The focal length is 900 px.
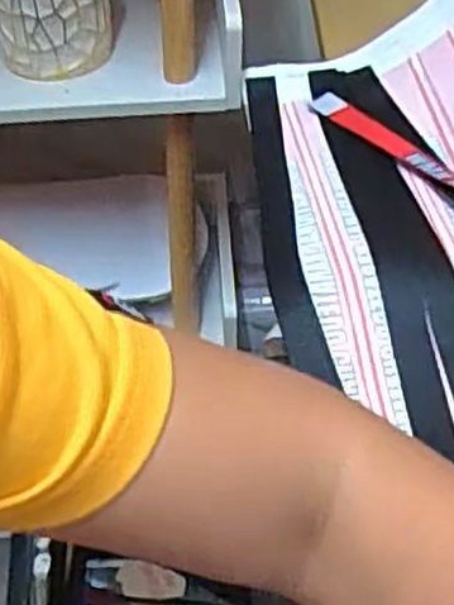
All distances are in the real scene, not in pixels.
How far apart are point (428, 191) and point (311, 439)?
362mm

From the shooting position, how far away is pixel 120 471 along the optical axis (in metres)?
0.280

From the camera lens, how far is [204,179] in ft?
3.674

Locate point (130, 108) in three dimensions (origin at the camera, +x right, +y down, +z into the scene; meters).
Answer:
(-0.083, -0.166, 0.761)

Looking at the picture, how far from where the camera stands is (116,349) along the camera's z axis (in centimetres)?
28.7

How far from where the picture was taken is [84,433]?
0.270 m

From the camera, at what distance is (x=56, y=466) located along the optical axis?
0.877 feet

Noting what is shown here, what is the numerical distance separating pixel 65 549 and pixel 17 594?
3.58 inches

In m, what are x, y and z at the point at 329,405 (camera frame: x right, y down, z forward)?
(0.037, 0.037, 0.335)

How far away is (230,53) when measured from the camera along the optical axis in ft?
2.431

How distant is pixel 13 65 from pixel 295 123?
26.4 centimetres

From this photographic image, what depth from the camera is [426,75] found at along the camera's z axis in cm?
72.6

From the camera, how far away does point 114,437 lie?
27.9cm

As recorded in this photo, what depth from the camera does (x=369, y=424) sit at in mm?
337

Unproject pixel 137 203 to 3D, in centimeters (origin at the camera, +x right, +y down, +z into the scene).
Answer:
(-10.0, -11.0, 99.0)
